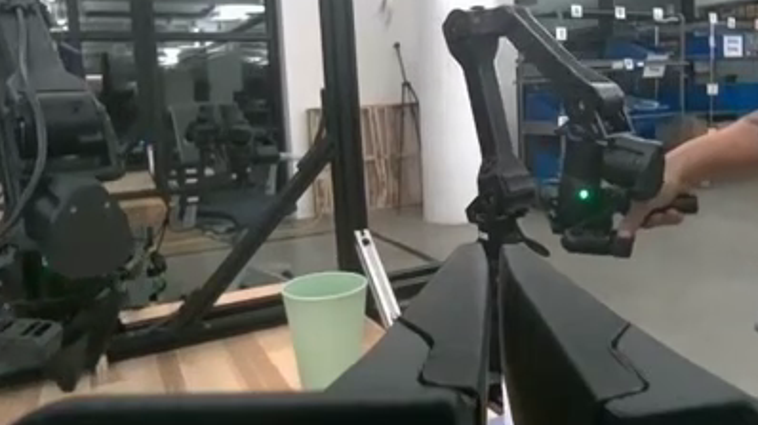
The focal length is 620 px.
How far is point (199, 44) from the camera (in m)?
4.297
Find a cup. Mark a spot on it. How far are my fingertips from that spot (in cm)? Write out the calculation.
Where the fingertips would meet: pixel (507, 272), depth ≈ 11.0 cm
Cup: pixel (324, 338), depth ≈ 55.8 cm
Forward = object depth - fingertip depth = 55.8 - 11.0 = 44.8 cm
Right of the fingertips ≈ -12.4 cm
Down from the fingertips ≈ 13.8 cm
Distance = √(forward² + right² + down²) = √(44.8² + (-12.4)² + 13.8²) = 48.5 cm
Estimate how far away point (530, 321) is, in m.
0.079
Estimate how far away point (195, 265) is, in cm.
359.8
